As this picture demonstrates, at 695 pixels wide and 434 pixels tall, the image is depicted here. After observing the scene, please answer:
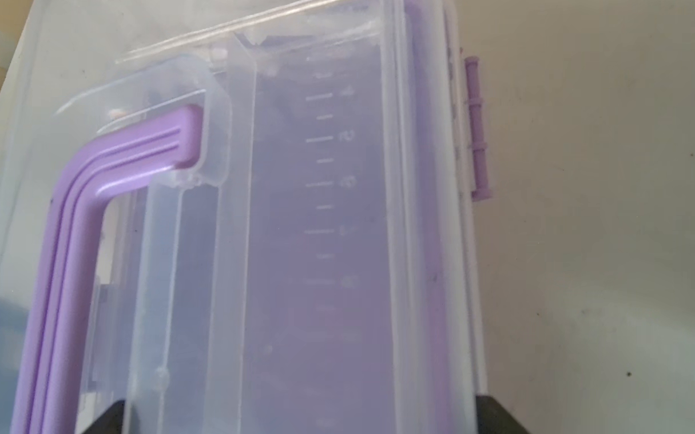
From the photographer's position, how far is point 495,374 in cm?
18.5

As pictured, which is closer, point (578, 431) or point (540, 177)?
point (578, 431)

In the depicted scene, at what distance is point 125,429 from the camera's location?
0.083m

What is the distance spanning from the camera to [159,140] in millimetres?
98

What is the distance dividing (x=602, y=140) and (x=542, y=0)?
0.076m

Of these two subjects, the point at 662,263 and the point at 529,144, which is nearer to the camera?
the point at 662,263

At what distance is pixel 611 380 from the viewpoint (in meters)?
0.169

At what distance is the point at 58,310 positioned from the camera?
104 millimetres

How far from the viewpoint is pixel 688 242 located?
16.7cm

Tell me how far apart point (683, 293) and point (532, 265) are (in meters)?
0.050

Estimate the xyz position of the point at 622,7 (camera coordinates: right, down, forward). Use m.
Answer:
(0.125, -0.092, 0.191)

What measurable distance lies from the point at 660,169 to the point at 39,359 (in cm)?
23.6

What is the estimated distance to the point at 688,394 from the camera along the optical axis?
160 millimetres

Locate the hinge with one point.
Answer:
[476, 130]

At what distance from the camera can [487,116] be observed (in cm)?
20.5

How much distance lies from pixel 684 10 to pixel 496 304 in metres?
0.144

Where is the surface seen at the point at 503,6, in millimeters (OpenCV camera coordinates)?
(82, -106, 214)

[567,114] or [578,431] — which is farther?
[567,114]
